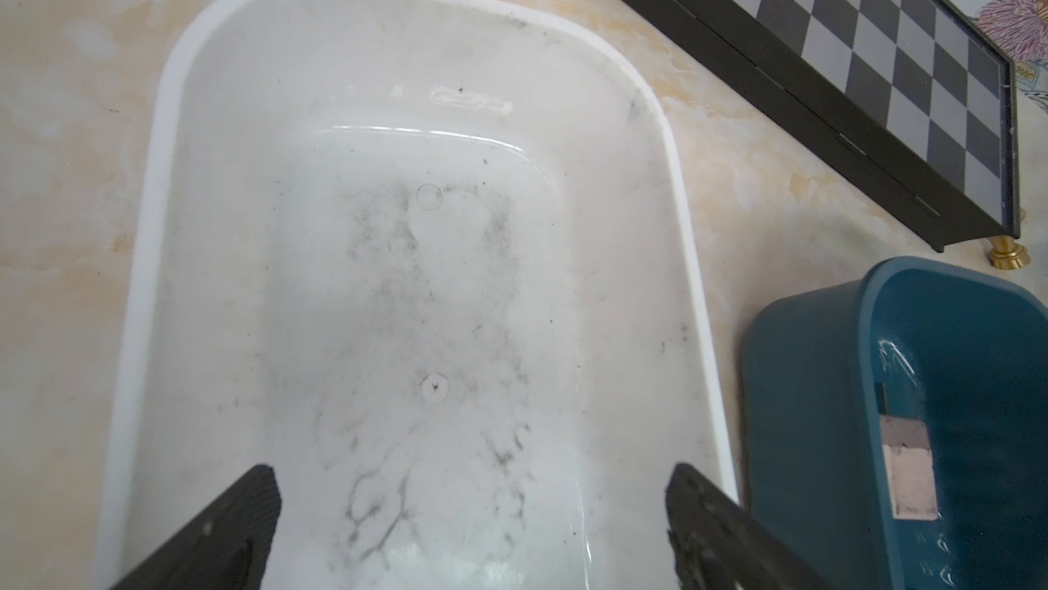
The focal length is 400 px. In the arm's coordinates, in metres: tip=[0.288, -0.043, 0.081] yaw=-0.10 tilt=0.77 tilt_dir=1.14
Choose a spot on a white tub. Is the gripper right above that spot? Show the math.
White tub: at (157, 225)
Going straight down, the gripper lands at: (422, 442)
Error right in the image ≈ -0.077 m
Error up in the image ≈ 0.058 m
Image right, in the arm's axes = (cos(yaw), sin(yaw)) = (cos(-0.10), sin(-0.10)) = (0.995, -0.100)
Image up, in the arm's axes = (-sin(yaw), cos(yaw)) = (0.100, 0.995)
Move = error right · image right + error up · image up = -0.077 · (0.995, -0.100) + 0.058 · (0.100, 0.995) = (-0.071, 0.065) m
New position = tip + move = (0.288, -0.043) + (-0.071, 0.065) = (0.217, 0.022) m
Length of the move = √((-0.071)² + 0.065²) = 0.096 m
Lined up (within 0.02 m)? 0.096 ≥ 0.02, so no
